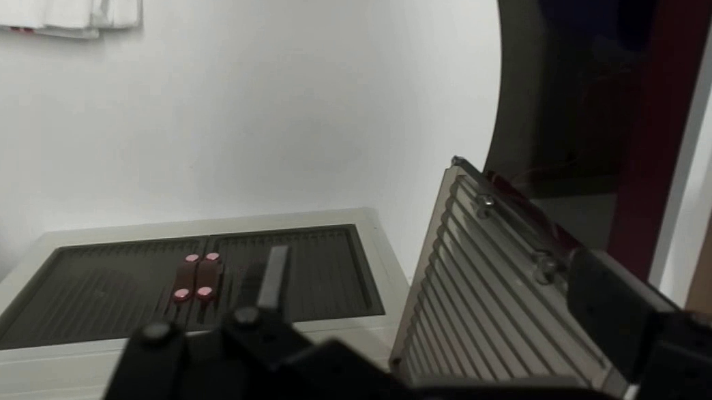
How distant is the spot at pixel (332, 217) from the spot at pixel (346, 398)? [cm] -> ~61.0 cm
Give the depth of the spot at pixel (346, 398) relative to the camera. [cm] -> 8.4 cm, roughly.
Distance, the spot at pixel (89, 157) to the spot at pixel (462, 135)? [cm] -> About 49.0 cm, straight-line.
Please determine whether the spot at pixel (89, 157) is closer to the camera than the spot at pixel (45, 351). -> nope
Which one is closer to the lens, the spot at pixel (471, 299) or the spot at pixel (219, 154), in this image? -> Should be the spot at pixel (471, 299).
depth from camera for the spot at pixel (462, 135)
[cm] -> 69.0 cm, roughly.
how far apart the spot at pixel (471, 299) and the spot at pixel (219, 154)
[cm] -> Best guess: 42.0 cm.
